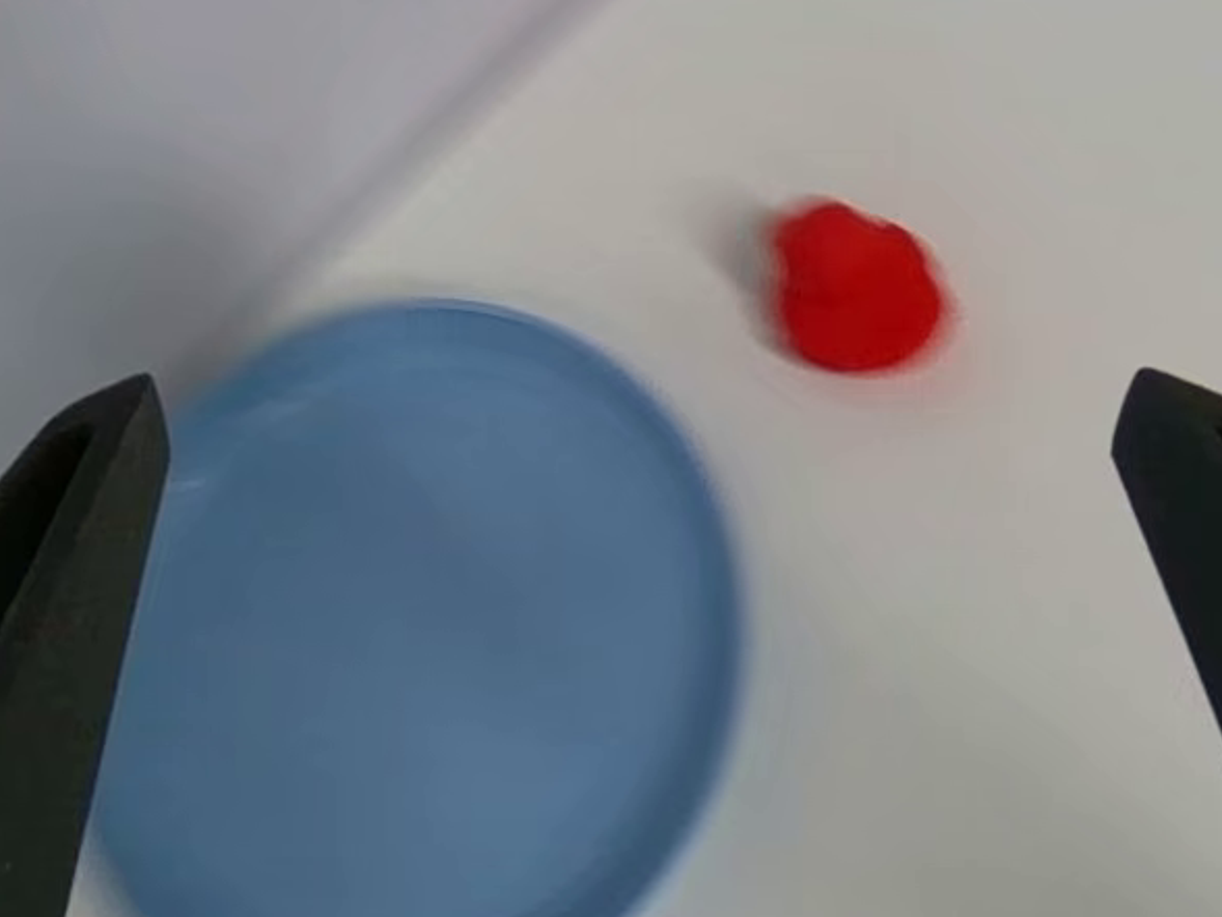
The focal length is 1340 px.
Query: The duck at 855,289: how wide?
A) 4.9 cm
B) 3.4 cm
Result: A)
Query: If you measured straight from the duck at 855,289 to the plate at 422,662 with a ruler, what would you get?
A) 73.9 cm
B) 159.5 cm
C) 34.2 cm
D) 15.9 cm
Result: D)
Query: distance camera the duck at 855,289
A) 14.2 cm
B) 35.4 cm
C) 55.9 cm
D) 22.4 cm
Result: B)
